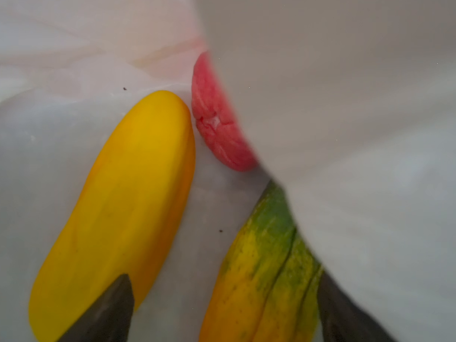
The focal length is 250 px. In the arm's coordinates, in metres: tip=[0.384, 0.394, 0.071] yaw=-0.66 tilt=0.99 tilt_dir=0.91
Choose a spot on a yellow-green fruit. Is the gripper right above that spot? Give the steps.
Yellow-green fruit: pixel (265, 293)
Where the gripper would land: (222, 291)
Gap right in the picture ≈ 0.021 m
Gap up in the picture ≈ 0.000 m
Picture right, in the arm's axes = (cos(yaw), sin(yaw)) = (cos(-0.66), sin(-0.66)) = (0.790, -0.613)
Picture up, in the arm's axes = (-sin(yaw), cos(yaw)) = (0.613, 0.790)
Move = gap right × picture right + gap up × picture up = 0.021 × (0.790, -0.613) + 0.000 × (0.613, 0.790) = (0.017, -0.013) m
Target = tip + move = (0.384, 0.394) + (0.017, -0.013) = (0.401, 0.381) m
Distance to move = √(0.017² + (-0.013)²) = 0.021 m
Lined up (within 0.02 m)? 0.021 ≥ 0.02, so no
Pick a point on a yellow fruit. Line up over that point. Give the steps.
Yellow fruit: pixel (127, 203)
Where the gripper would land: (222, 291)
Gap right in the picture ≈ -0.047 m
Gap up in the picture ≈ 0.034 m
Picture right, in the arm's axes = (cos(yaw), sin(yaw)) = (cos(-0.66), sin(-0.66)) = (0.790, -0.613)
Picture up, in the arm's axes = (-sin(yaw), cos(yaw)) = (0.613, 0.790)
Move = gap right × picture right + gap up × picture up = -0.047 × (0.790, -0.613) + 0.034 × (0.613, 0.790) = (-0.016, 0.056) m
Target = tip + move = (0.384, 0.394) + (-0.016, 0.056) = (0.368, 0.450) m
Distance to move = √((-0.016)² + 0.056²) = 0.058 m
Lined up before moving (within 0.02 m)? 0.058 ≥ 0.02, so no
